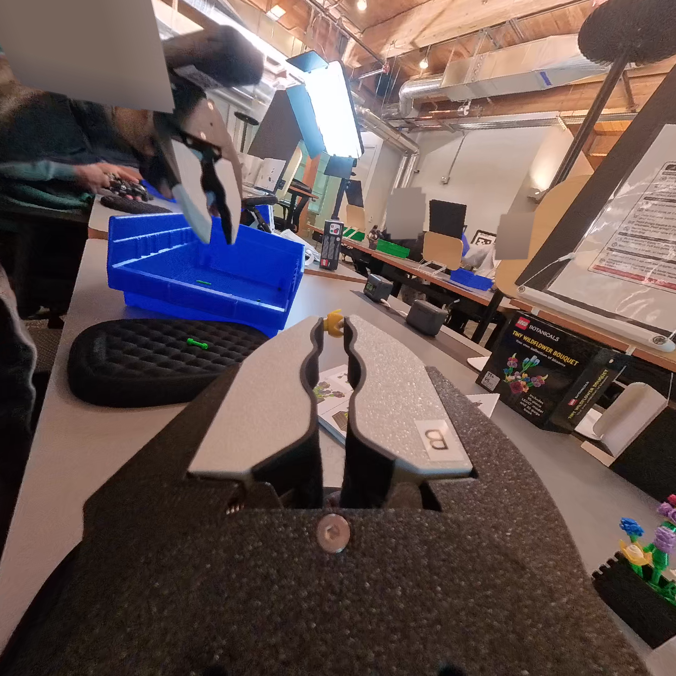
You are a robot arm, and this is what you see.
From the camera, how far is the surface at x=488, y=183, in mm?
4648

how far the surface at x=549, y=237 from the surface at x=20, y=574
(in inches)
28.0

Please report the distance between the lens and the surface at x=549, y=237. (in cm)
51.4

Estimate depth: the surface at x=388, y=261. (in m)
2.288

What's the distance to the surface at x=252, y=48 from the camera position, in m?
0.241

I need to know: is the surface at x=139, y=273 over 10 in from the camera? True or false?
True.

